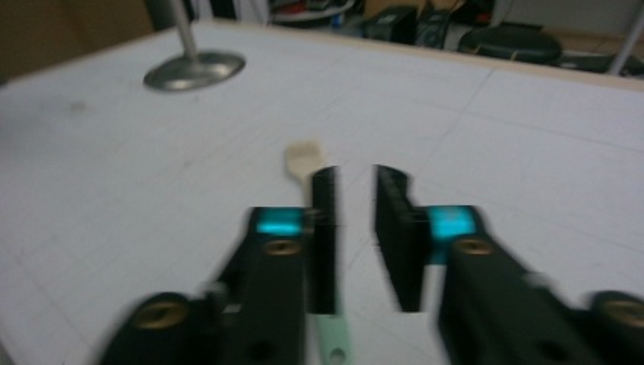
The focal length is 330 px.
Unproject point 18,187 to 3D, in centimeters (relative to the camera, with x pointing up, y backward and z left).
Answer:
(-0.5, -29.6, 27.3)

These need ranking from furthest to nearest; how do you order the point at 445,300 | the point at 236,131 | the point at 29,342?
the point at 236,131
the point at 29,342
the point at 445,300

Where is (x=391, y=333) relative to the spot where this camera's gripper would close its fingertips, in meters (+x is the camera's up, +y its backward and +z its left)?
(-0.074, -0.062, -0.028)

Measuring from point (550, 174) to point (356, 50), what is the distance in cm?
34.1

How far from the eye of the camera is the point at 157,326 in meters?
0.050

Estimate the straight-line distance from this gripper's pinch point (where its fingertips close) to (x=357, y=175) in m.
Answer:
0.166

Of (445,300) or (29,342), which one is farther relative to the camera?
(29,342)

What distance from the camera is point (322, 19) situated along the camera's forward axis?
2.951 metres

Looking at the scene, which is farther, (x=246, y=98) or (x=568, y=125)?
(x=246, y=98)

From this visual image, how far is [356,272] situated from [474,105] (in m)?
0.249

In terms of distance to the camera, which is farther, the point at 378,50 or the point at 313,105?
the point at 378,50

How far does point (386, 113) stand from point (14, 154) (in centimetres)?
39.2

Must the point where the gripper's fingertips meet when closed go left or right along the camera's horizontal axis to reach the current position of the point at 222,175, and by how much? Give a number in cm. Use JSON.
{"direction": "left", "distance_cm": 9.6}

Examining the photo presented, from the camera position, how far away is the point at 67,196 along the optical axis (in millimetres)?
280

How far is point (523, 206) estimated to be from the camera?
0.777 ft

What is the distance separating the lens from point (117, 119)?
0.387 metres

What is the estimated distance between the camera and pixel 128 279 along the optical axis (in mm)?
212

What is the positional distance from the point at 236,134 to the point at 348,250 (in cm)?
18.6

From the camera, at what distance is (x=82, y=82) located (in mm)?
488

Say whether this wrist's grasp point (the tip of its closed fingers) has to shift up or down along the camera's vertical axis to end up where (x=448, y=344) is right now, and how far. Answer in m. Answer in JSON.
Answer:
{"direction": "down", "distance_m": 0.027}

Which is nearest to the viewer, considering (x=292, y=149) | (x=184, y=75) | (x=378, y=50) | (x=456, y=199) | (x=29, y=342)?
(x=29, y=342)

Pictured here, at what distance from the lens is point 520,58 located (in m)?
1.004

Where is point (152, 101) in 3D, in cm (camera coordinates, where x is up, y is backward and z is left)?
(10.3, -41.9, 21.6)

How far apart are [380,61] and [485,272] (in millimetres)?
452

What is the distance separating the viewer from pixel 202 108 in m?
0.392

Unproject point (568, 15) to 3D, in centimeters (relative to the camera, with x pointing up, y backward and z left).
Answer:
(82.4, -162.8, -122.6)

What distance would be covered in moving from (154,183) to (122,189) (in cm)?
2.7
